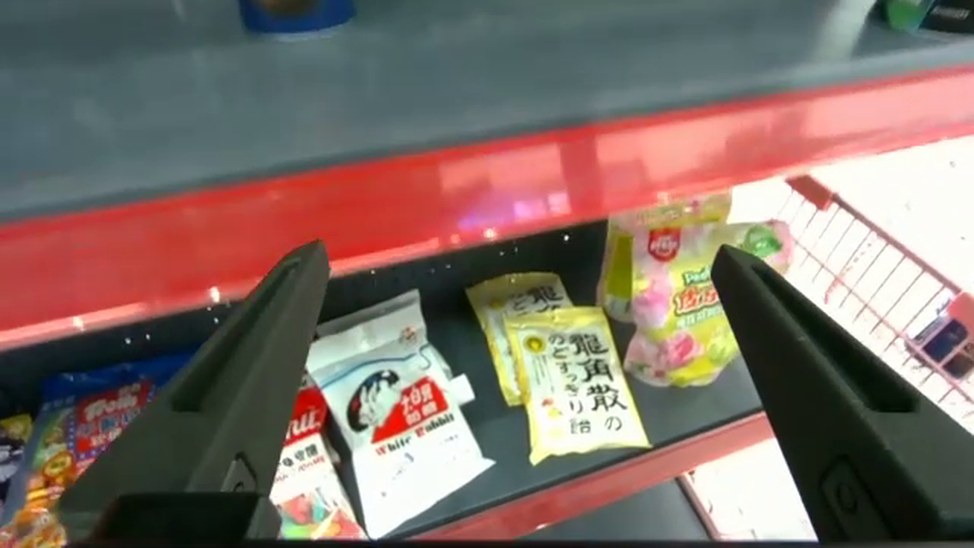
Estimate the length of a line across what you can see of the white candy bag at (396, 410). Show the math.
Actual span ≈ 12.3 cm
Opposite edges: (342, 434), (450, 387)
Apparent span = √((450 − 342)² + (434 − 387)²) = 118 px
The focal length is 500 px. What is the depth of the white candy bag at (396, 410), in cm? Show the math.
Distance = focal length × actual span / apparent span = 500 × 12.3 / 118 = 52.1 cm
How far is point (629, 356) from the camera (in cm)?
60.4
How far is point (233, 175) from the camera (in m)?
0.183
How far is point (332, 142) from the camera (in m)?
0.197
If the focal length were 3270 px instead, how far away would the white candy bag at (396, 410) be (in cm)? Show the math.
Distance = focal length × actual span / apparent span = 3270 × 12.3 / 118 = 340.9 cm
